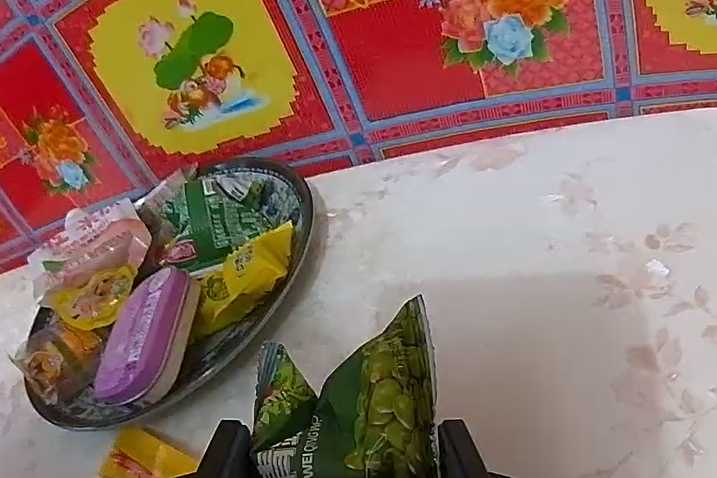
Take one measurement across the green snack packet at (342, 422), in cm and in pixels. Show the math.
Real size ~ 4.2 cm
Endpoints: (254, 420), (434, 425)
Size in the image = sqrt((434 - 254)**2 + (425 - 420)**2) = 180 px
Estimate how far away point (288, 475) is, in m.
0.104
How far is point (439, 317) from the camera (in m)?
0.180
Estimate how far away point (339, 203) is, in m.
0.248
